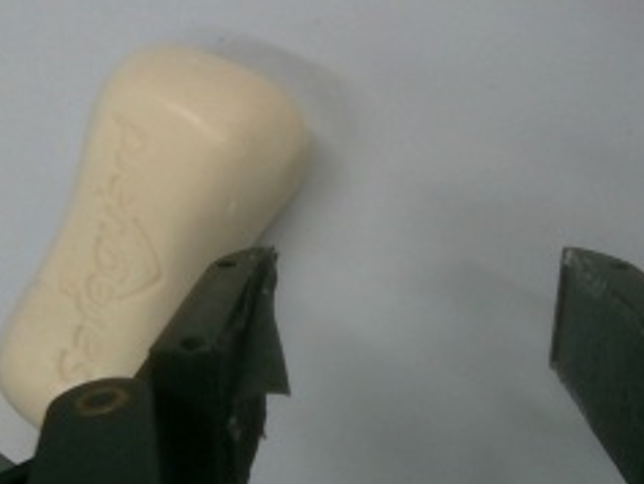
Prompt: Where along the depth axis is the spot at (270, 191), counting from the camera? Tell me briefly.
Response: 0.120 metres.

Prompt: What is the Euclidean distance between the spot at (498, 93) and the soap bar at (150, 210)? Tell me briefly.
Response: Estimated: 0.079 metres.

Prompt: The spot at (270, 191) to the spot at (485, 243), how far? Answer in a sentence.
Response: The distance is about 0.050 metres.

